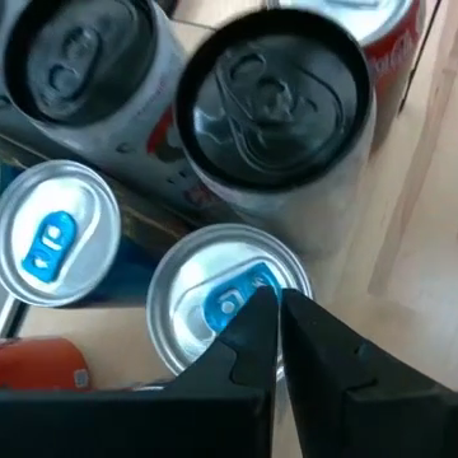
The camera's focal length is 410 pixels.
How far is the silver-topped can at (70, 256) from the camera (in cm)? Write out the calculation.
Physical size ≈ 4.8 cm
Endpoints: (44, 305), (112, 181)
Size in pixels = sqrt((112 - 44)^2 + (305 - 181)^2) = 141 px
Distance = focal length * physical size / size in pixels = 410 * 4.8 / 141 = 14.0 cm
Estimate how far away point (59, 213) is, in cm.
14.2
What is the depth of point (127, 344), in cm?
27.0
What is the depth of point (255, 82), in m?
0.113
